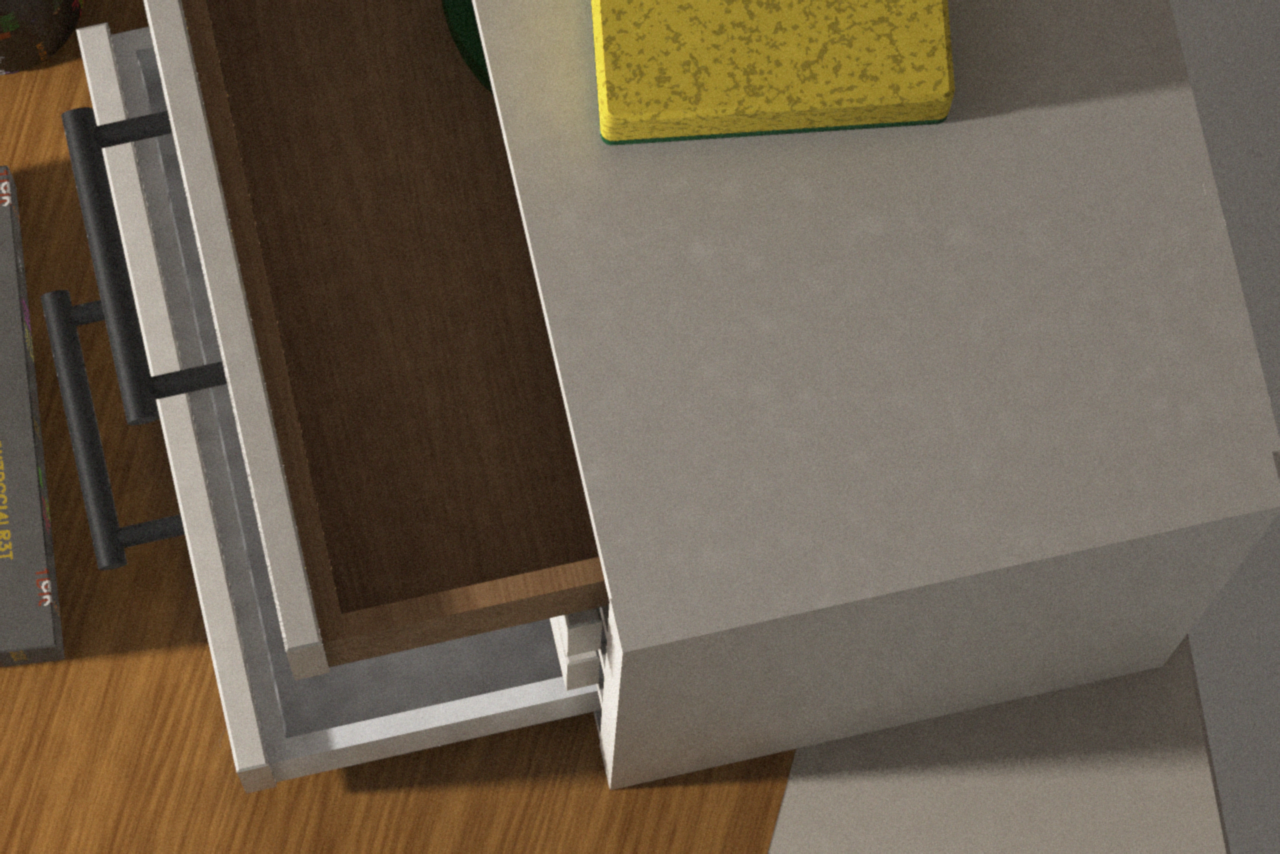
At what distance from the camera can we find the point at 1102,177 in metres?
1.86

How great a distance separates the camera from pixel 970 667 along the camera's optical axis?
207.4cm

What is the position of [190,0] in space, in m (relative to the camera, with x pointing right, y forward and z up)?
(-0.149, 1.898, 0.141)

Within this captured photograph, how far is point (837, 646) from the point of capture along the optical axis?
6.340 ft

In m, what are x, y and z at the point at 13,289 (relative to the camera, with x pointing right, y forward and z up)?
(-0.240, 2.190, 0.053)

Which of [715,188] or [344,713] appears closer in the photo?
[715,188]

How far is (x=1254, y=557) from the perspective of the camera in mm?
2881

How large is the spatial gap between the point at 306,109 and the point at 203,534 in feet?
0.77

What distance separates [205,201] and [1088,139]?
289 millimetres

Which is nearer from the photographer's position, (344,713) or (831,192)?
(831,192)

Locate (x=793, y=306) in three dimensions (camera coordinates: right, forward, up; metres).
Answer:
(0.050, 1.850, 0.039)

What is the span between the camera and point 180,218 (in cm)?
221.4

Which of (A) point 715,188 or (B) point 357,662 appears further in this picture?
(B) point 357,662

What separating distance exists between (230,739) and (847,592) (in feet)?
1.18

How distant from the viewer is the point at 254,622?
2.13 metres

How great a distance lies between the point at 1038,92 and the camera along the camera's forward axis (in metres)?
1.86

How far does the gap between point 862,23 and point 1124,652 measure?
38.9 cm

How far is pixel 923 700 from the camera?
7.025 ft

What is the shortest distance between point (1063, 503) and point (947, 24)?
0.519 feet

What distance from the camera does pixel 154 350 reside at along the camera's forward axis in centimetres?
213.7

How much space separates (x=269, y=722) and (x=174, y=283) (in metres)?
0.17
